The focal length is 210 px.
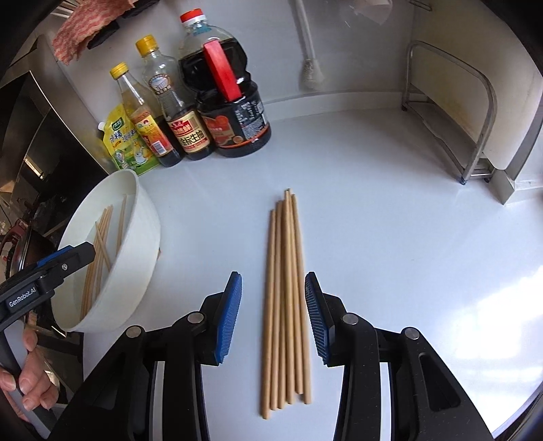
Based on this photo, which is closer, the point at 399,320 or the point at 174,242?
the point at 399,320

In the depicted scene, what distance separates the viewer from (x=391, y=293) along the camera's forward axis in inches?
7.05

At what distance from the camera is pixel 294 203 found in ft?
0.841

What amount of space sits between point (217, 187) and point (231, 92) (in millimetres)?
147

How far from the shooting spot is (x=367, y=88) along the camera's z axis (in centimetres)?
30.5

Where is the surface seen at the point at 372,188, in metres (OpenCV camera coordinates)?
(0.129, -0.055, 0.244)

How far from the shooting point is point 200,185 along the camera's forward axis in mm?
327

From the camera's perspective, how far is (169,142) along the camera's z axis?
0.340 m

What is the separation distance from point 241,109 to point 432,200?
294 millimetres

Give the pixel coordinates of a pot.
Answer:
[17,251]

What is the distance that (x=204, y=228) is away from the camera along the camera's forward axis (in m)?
0.277

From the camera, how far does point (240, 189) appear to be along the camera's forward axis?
29.6cm

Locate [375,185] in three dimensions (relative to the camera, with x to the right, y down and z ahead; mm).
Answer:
(134, -60, 246)

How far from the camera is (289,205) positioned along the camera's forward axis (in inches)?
9.95

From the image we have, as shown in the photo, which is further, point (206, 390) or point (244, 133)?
point (244, 133)

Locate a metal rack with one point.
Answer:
(455, 112)

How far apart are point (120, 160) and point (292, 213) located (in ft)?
1.435

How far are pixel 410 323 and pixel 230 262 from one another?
0.210 m

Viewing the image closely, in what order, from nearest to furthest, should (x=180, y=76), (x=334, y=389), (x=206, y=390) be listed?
1. (x=334, y=389)
2. (x=206, y=390)
3. (x=180, y=76)
